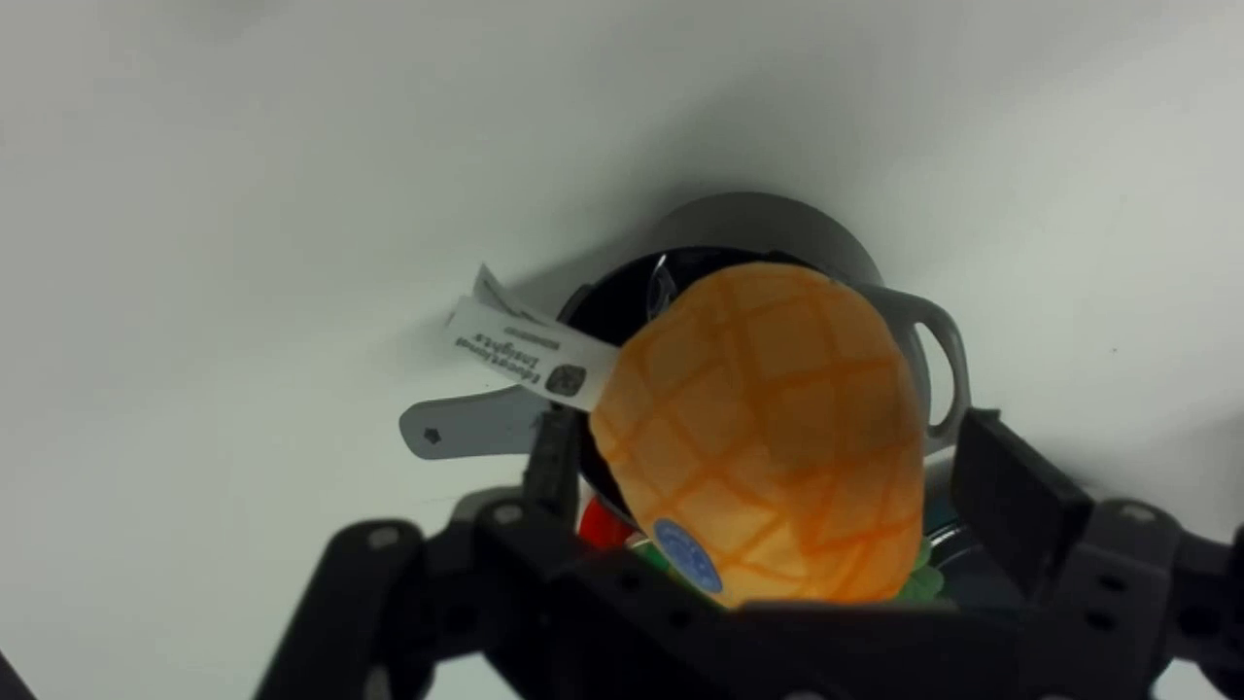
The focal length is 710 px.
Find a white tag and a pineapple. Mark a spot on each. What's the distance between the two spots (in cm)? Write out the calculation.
White tag: pixel (535, 354), depth ≈ 17.6 cm
Pineapple: pixel (777, 388), depth ≈ 15.3 cm
Difference in the image plane ≈ 5.6 cm
Depth difference = 17.6 − 15.3 = 2.3 cm
Distance = √(difference in the image plane² + depth difference²) = √(5.6² + 2.3²) = 6.1 cm
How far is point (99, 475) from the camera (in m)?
0.41
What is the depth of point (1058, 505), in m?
0.12
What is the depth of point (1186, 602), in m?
0.11
